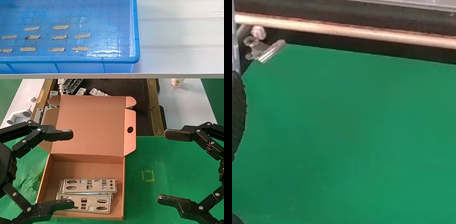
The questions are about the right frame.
Now determine: the padded rail rack seen at <402, 0> or the spot at pixel <363, 216>, which is farther from the camera? Answer: the padded rail rack seen at <402, 0>
Now determine: the spot at pixel <350, 75> or the spot at pixel <411, 165>, which is farther from the camera? Answer: the spot at pixel <350, 75>
Now determine: the spot at pixel <361, 41> or the spot at pixel <399, 161>, which is farther from the camera? Answer: the spot at pixel <361, 41>
How far off is the spot at pixel <412, 196> from whoever took this picture? Answer: 584 millimeters
Tell me how far into the scene the spot at pixel <301, 151> sits, measured from the camera. Answer: 639 millimeters
Using depth, how far is the padded rail rack seen at <402, 0> from the spot at pixel <412, 196>? Answer: 549 millimeters
